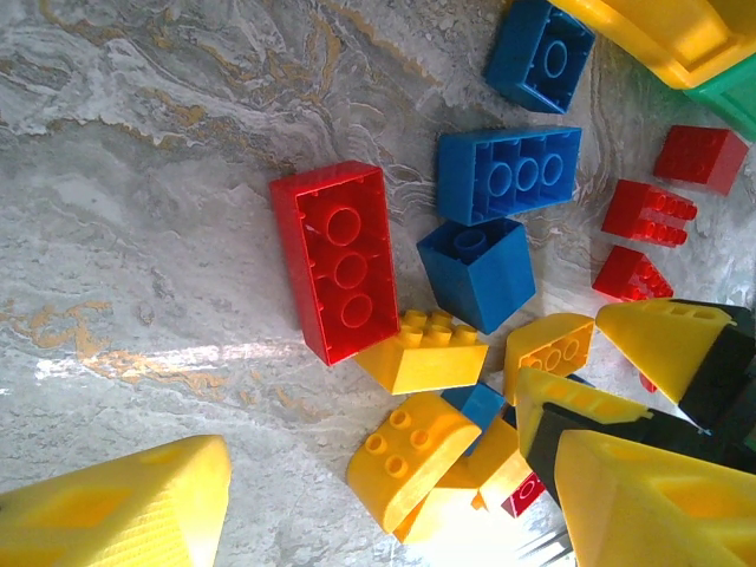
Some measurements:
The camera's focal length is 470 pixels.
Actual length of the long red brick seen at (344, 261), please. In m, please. About 0.066 m, I think.
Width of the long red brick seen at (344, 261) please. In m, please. About 0.036 m across.
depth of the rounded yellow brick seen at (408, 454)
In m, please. Estimated at 0.206 m.
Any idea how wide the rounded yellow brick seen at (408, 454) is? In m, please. Best guess: 0.036 m.
